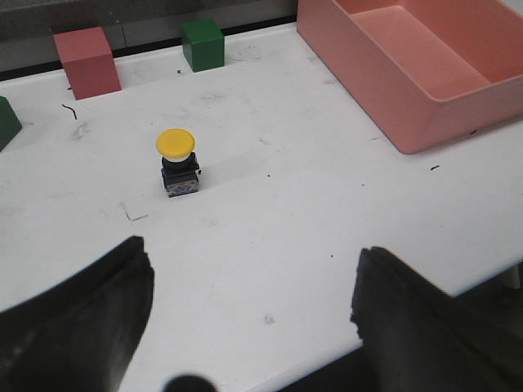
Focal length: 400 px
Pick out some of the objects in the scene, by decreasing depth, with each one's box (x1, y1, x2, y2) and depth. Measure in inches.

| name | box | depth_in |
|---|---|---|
| pink plastic bin | [297, 0, 523, 154] | 24.2 |
| green cube | [181, 20, 225, 72] | 21.4 |
| red cube | [54, 27, 121, 100] | 19.1 |
| green cube | [0, 96, 22, 151] | 18.4 |
| black bottle with yellow cap | [156, 129, 199, 197] | 16.3 |

